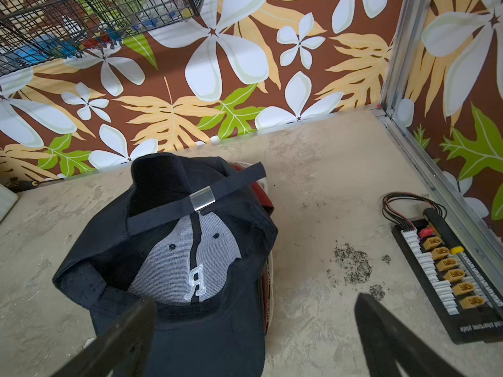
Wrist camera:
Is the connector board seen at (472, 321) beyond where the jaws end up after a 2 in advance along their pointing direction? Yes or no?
Yes
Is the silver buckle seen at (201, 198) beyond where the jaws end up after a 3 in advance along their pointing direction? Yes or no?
Yes
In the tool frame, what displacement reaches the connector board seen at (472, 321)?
Move the gripper 24 cm right, 14 cm down and 9 cm forward.
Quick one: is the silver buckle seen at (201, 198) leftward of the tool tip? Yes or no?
Yes
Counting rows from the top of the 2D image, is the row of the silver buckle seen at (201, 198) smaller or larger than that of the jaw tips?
The row number is smaller for the silver buckle seen at (201, 198).
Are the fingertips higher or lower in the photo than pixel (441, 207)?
The fingertips are lower in the photo.
